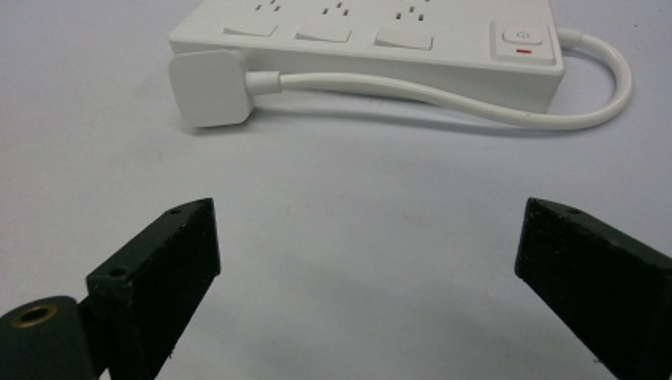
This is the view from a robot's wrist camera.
Need depth of the spot at pixel (87,266) from the camera. No need to be exact. -> Around 14 centimetres.
Compared with the spot at pixel (477,288), is the plug at (208,87) farther from the camera? True or false? -> true
Tell me the distance from the viewpoint to the strip at (381,37). No need to be exact. -> Roughly 18 centimetres from the viewpoint.
whats closer to the camera the spot at pixel (610,48) or the spot at pixel (330,209) -> The spot at pixel (330,209) is in front.
Which one is closer up, the spot at pixel (644,141) or the spot at pixel (244,364)? -> That's the spot at pixel (244,364).
i need the depth for the spot at pixel (476,37)
No need to be exact. -> Looks like 18 centimetres.
Please estimate how far the spot at pixel (644,141) lies from the plug at (208,87). No need to be exact. -> I get 21 centimetres.
